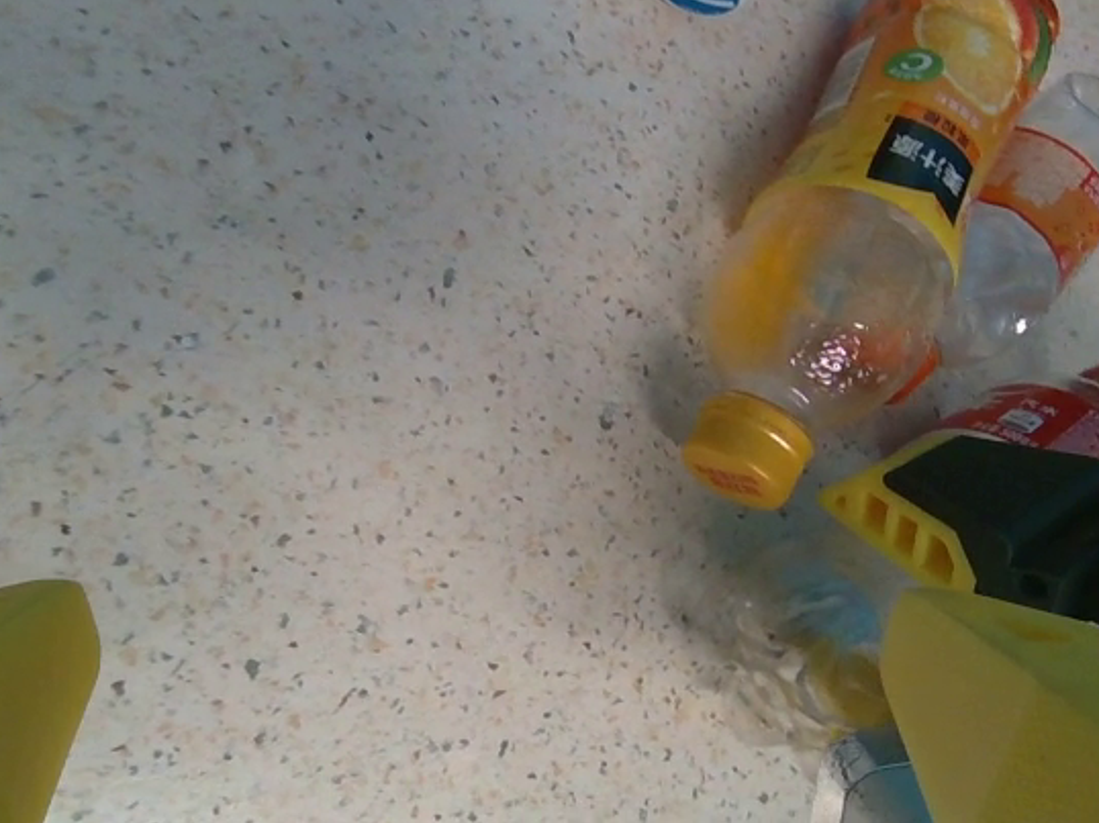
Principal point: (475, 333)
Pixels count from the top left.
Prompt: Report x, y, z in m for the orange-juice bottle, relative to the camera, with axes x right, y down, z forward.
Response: 0.096, -0.016, 0.211

